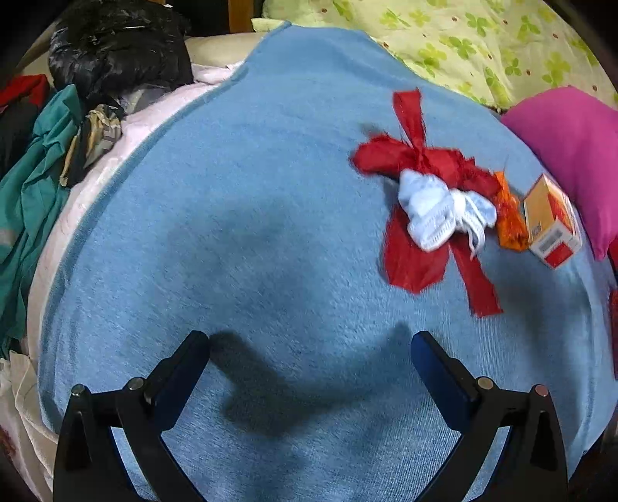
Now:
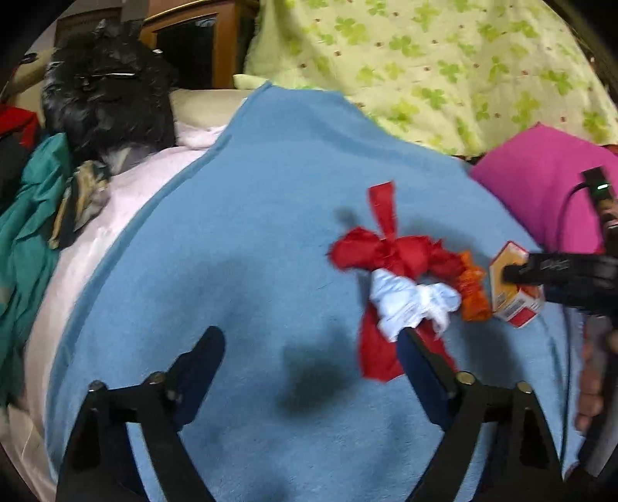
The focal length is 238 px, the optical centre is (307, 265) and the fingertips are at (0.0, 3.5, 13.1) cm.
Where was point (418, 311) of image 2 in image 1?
[451, 217]
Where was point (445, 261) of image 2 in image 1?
[479, 178]
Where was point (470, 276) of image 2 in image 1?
[505, 198]
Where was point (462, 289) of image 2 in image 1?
[497, 208]
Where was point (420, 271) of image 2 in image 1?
[452, 181]
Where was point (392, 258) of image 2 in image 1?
[421, 164]
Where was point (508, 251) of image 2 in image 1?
[542, 183]
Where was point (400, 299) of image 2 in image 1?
[432, 197]
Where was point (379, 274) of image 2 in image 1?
[407, 173]
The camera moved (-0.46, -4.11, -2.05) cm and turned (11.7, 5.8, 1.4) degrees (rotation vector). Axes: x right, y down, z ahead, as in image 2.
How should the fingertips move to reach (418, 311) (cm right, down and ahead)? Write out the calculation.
In image 1: (451, 217)
Lens distortion: too large to triangulate
Depth ≈ 16.5 cm
Right of the camera ≈ 8.4 cm
Down from the camera ≈ 3.6 cm
From the fingertips = (right, down, depth) - fingertips = (8.4, 3.6, 16.5) - (0.0, 3.5, 13.1) = (8.4, 0.1, 3.4) cm
Is that point where the fingertips would close? no
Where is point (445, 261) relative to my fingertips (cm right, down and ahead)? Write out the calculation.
In image 1: (479, 178)
Lens distortion: too large to triangulate
Depth ≈ 20.0 cm
Right of the camera ≈ 13.2 cm
Down from the camera ≈ -0.3 cm
From the fingertips = (right, down, depth) - fingertips = (13.2, -0.3, 20.0) - (0.0, 3.5, 13.1) = (13.2, -3.8, 6.9) cm
Is that point where the fingertips would close? no
